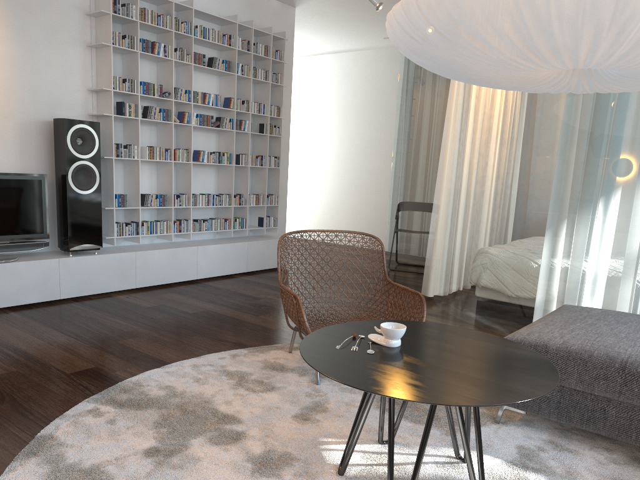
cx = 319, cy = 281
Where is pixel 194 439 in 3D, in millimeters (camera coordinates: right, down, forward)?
(-488, 613, 2151)

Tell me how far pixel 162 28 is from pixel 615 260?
3.83 meters

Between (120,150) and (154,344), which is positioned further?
(120,150)

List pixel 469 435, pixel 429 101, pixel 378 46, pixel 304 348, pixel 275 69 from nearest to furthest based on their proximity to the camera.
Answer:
pixel 304 348
pixel 469 435
pixel 429 101
pixel 275 69
pixel 378 46

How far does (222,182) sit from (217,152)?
0.37 metres

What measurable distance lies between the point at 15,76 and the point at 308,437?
344 cm

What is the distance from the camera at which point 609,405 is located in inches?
84.7

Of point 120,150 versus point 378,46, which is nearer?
point 120,150

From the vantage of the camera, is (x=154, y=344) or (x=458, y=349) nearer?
(x=458, y=349)

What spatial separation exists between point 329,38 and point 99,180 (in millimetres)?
4313

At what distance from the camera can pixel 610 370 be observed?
2.13 meters

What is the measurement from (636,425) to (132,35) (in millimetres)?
4367

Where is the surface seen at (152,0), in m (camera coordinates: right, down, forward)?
(-1.39, -2.33, 4.59)

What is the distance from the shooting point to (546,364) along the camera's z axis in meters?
1.83

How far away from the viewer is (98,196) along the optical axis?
13.9 ft

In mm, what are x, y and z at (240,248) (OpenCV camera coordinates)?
(-783, -328, 5474)

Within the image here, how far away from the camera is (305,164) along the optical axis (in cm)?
860

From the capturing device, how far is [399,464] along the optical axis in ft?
6.72

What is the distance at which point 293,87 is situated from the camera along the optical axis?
28.1 ft

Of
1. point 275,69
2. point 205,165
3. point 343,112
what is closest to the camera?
point 205,165

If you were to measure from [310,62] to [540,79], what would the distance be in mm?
6680

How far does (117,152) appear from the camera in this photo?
4.43 meters

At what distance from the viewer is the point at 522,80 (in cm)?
218
